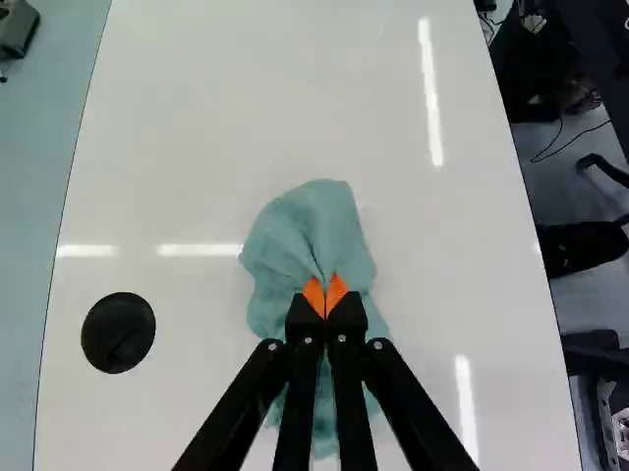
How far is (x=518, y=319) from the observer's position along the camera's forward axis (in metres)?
0.265

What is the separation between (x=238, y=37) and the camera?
349 mm

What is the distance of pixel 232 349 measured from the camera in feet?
0.856

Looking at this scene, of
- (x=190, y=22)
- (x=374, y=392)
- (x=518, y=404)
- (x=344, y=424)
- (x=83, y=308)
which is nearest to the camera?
(x=344, y=424)

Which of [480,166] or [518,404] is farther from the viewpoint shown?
[480,166]

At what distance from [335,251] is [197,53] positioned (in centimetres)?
38.7

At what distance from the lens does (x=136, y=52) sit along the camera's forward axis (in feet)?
1.139

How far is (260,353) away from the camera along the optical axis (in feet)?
0.390

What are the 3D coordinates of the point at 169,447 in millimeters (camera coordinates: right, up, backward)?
(-163, -215, -241)

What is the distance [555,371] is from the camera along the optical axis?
0.830ft

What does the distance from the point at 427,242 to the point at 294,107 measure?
0.831 ft

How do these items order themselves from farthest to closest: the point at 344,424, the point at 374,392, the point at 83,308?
1. the point at 83,308
2. the point at 374,392
3. the point at 344,424

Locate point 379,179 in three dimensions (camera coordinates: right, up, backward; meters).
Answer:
(0.072, 0.084, -0.301)

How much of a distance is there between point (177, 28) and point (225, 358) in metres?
0.488

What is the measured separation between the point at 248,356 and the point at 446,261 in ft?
0.829

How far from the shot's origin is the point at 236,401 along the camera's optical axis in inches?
3.80

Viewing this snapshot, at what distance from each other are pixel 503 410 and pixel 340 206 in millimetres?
279

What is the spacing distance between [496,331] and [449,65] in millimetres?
365

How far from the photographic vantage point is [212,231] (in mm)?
289

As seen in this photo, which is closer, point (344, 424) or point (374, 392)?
point (344, 424)

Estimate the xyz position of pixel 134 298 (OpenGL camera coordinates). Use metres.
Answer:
(-0.223, -0.063, -0.273)

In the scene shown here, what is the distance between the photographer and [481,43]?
34.2 cm

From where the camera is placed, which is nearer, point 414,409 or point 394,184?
point 414,409
